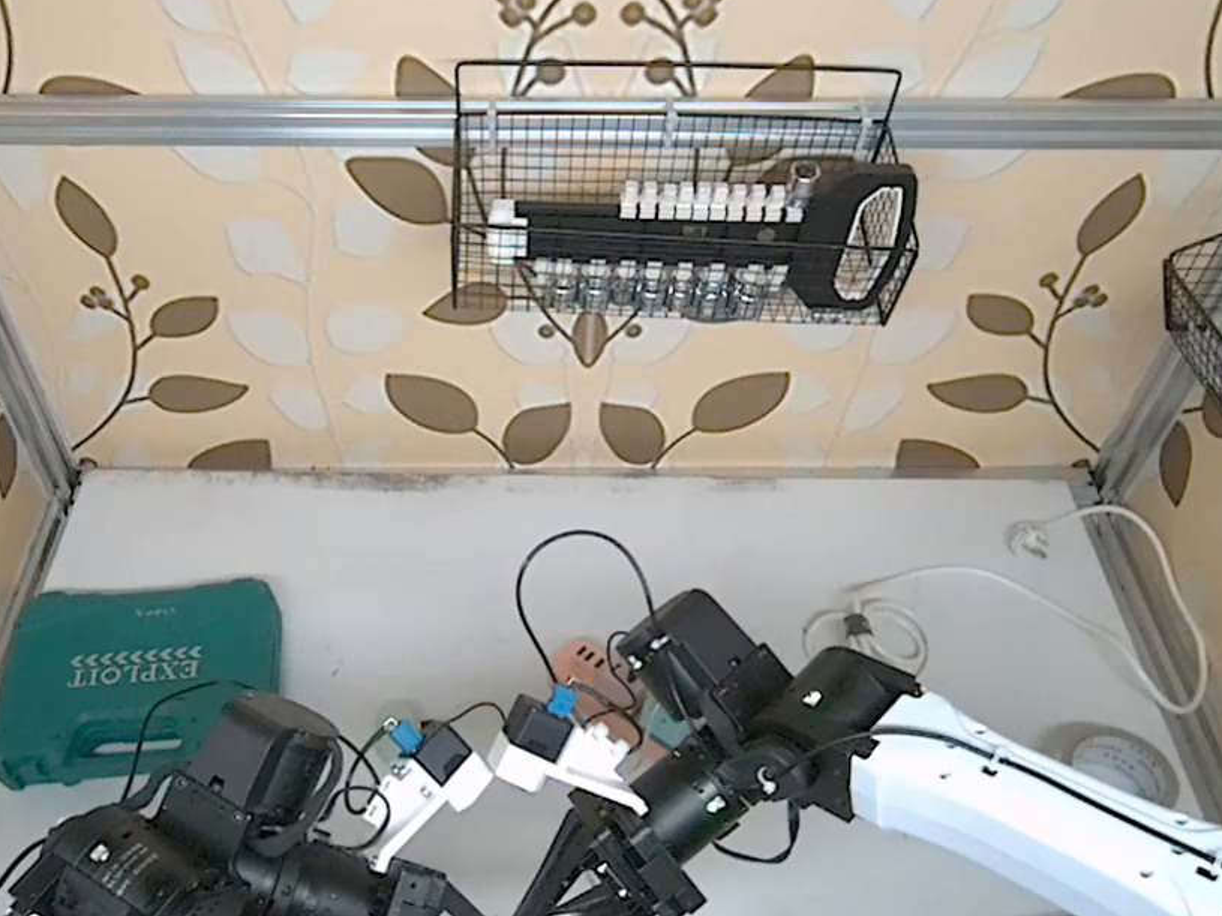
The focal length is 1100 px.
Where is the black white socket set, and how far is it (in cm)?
(834, 234), 85.5 cm
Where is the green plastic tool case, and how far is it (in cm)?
(84, 688), 99.5 cm
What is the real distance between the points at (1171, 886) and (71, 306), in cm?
103.6
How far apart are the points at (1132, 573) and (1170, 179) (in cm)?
40.5
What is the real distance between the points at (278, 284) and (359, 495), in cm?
24.8
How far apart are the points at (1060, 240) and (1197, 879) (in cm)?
76.3
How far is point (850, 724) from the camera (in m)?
0.565
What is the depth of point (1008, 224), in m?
1.020
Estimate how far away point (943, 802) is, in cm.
52.6
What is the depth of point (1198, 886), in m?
0.460
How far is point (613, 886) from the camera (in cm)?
64.7
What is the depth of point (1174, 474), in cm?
116.4
